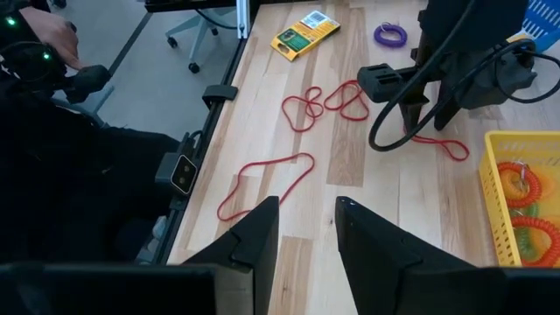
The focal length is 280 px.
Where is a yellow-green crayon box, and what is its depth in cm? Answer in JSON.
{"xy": [296, 40], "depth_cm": 50.9}
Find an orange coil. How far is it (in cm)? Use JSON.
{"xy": [516, 202], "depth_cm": 29.6}
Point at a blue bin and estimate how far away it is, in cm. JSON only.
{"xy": [541, 22], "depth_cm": 39.7}
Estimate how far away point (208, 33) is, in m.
1.975
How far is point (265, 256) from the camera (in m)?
0.072
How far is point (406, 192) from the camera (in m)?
0.345
